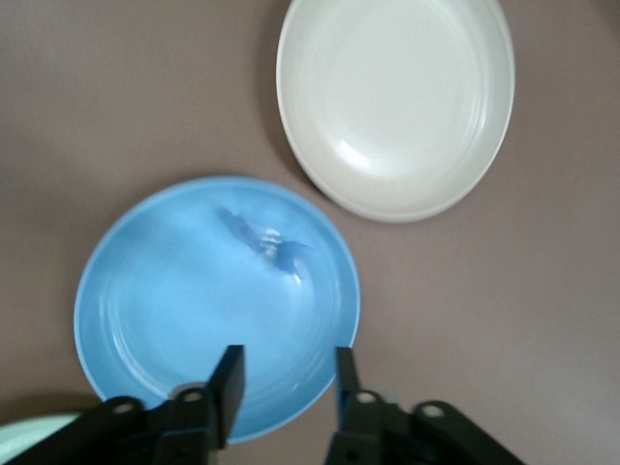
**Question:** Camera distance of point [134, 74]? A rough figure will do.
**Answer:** 25 centimetres

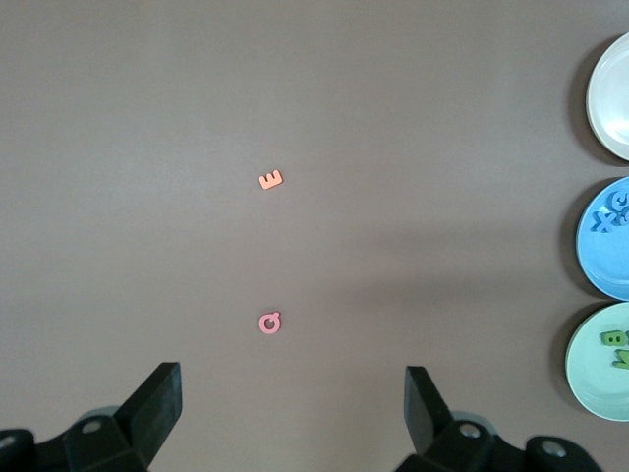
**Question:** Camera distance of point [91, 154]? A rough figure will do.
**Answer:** 58 centimetres

